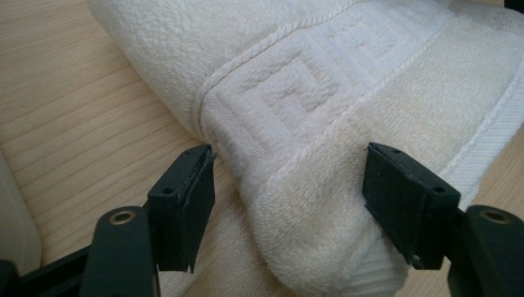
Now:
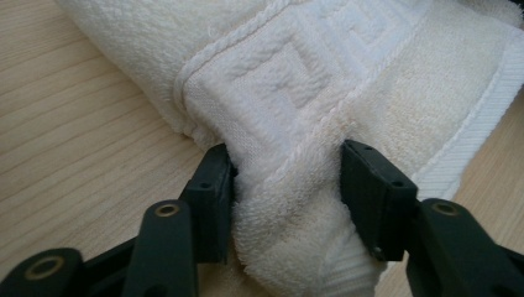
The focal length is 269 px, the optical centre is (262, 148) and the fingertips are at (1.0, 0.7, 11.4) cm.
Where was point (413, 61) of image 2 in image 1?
[426, 70]
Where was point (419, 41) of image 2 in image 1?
[431, 54]
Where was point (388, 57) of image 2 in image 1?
[397, 69]
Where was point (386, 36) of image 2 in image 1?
[396, 50]
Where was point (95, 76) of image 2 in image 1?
[139, 95]
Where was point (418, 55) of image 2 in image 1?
[431, 65]
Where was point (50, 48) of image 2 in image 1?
[104, 74]
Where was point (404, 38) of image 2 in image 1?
[415, 52]
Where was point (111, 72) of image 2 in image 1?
[151, 92]
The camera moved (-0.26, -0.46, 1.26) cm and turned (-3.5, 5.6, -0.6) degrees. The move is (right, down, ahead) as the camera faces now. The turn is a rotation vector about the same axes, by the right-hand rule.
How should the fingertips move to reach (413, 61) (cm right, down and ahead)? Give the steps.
In image 1: (426, 70)
Lens distortion: small
Corrected for the turn = (426, 70) rotated by (3.5, -5.6, 0.6) degrees = (395, 58)
Disparity in x = 395 − 413 = -18 px
Pixels from centre = 395 − 262 = 133 px
Depth = (focal length × move right − pixels from centre × move ahead) / disparity = (269 × (-0.26) − 133 × 1.26) / (-18) = (-69.94 − 167.58) / (-18) = -237.52 / (-18) = 13.2 cm
Right of the camera = (x − centre x) × depth / focal length = (413 − 262) × 13.2 / 269 = 7.4 cm
Down from the camera = (y − centre y) × depth / focal length = (61 − 148) × 13.2 / 269 = -4.3 cm
Offset = (right, down, depth) − fingertips = (7.4, -4.3, 13.2) − (1.0, 0.7, 11.4) = (6.4, -5.0, 1.8) cm
Is that point where the fingertips would close? no
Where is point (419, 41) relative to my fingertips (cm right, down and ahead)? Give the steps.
In image 1: (431, 54)
Lens distortion: small
Corrected for the turn = (431, 54) rotated by (3.5, -5.6, 0.6) degrees = (401, 42)
Disparity in x = 401 − 419 = -18 px
Pixels from centre = 401 − 262 = 139 px
Depth = (focal length × move right − pixels from centre × move ahead) / disparity = (269 × (-0.26) − 139 × 1.26) / (-18) = (-69.94 − 175.14) / (-18) = -245.08 / (-18) = 13.6 cm
Right of the camera = (x − centre x) × depth / focal length = (419 − 262) × 13.6 / 269 = 7.9 cm
Down from the camera = (y − centre y) × depth / focal length = (41 − 148) × 13.6 / 269 = -5.4 cm
Offset = (right, down, depth) − fingertips = (7.9, -5.4, 13.6) − (1.0, 0.7, 11.4) = (6.9, -6.1, 2.2) cm
Is that point where the fingertips would close? no
